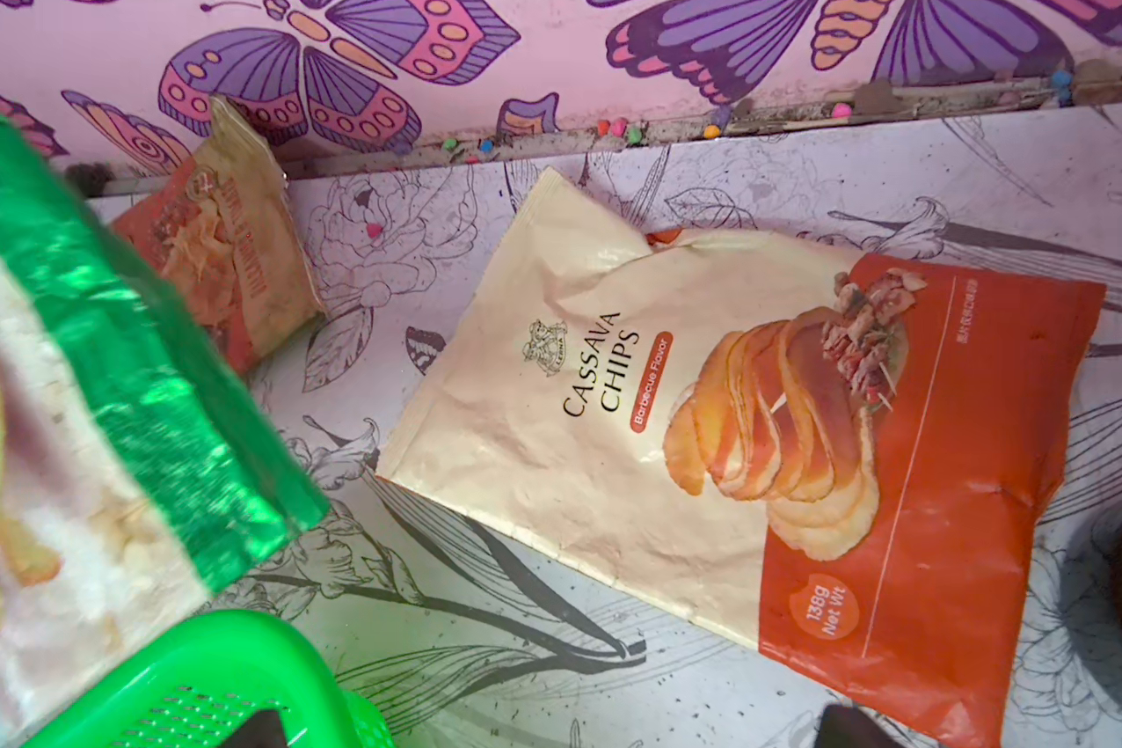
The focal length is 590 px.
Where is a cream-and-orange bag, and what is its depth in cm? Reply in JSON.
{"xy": [766, 423], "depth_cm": 28.0}
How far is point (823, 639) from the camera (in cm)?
24.1
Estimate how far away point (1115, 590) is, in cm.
20.6
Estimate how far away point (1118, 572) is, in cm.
20.5
